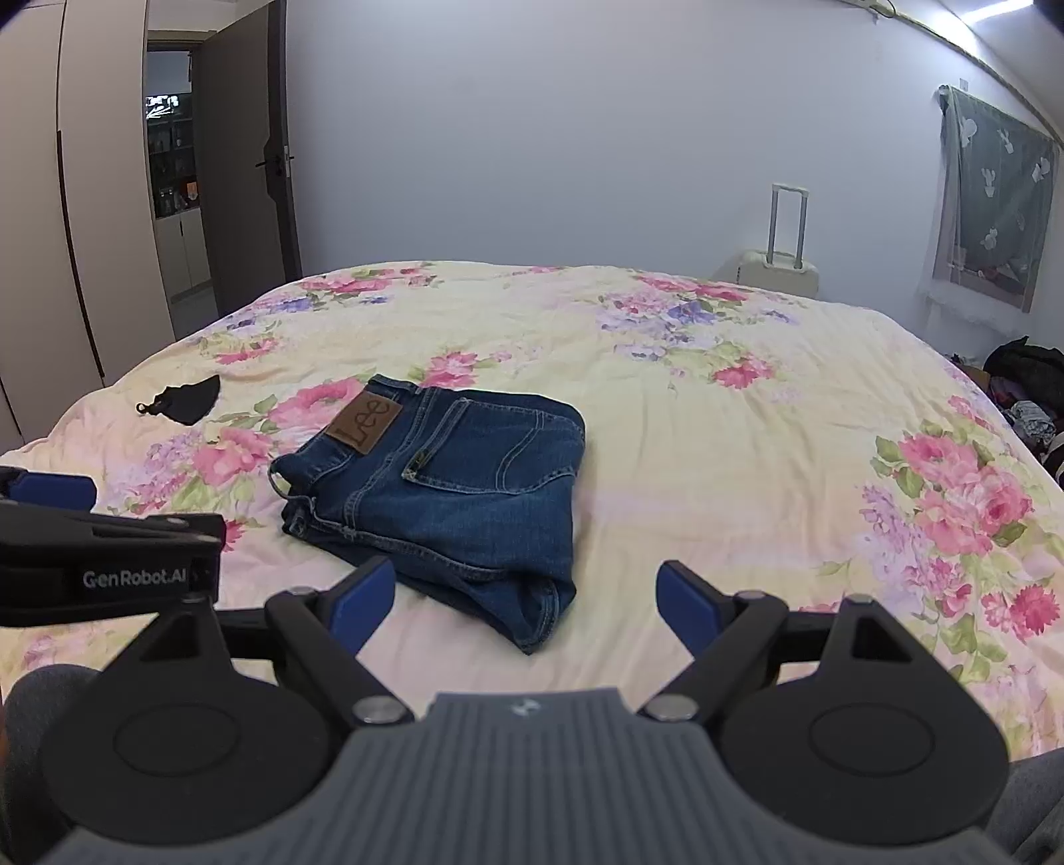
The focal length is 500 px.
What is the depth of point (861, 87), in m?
1.427
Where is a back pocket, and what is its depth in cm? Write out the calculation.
Pixel: (482, 448)
Edge pixels: (428, 440), (578, 463)
Apparent span = sqrt((578 - 428)^2 + (463 - 440)^2) = 152 px
Real span ≈ 14.0 cm
Depth = focal length * real span / apparent span = 500 * 14.0 / 152 = 46.1 cm
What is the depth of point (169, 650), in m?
0.067
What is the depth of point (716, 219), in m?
1.986
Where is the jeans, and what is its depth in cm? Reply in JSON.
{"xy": [463, 491], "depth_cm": 41.9}
